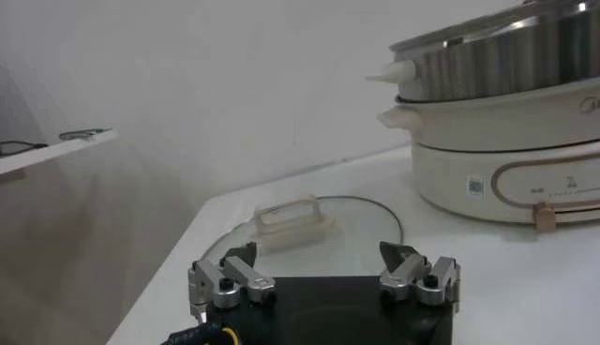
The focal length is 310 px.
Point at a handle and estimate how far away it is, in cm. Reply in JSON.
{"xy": [398, 72], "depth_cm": 36.6}
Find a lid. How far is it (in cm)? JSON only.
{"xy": [340, 253], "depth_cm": 38.3}
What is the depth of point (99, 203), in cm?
77.8
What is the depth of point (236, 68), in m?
0.680
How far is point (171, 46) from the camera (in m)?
0.667
